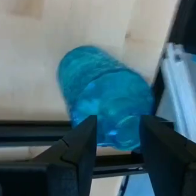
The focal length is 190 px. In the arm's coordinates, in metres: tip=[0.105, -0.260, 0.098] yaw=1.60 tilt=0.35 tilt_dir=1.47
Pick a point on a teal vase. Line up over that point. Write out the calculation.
Teal vase: pixel (105, 98)
Spot straight below the gripper: (116, 118)
Error right in the image ≈ -0.002 m
Error up in the image ≈ 0.007 m
Image right, in the arm's axes = (cos(yaw), sin(yaw)) = (cos(1.60), sin(1.60)) = (-0.029, 1.000)
Image up, in the arm's axes = (-sin(yaw), cos(yaw)) = (-1.000, -0.029)
Move = error right × image right + error up × image up = -0.002 × (-0.029, 1.000) + 0.007 × (-1.000, -0.029) = (-0.007, -0.002) m
New position = tip + move = (0.105, -0.260) + (-0.007, -0.002) = (0.098, -0.262) m
Distance to move = √((-0.007)² + (-0.002)²) = 0.007 m
Lined up already (within 0.02 m)? 0.007 < 0.02, so yes
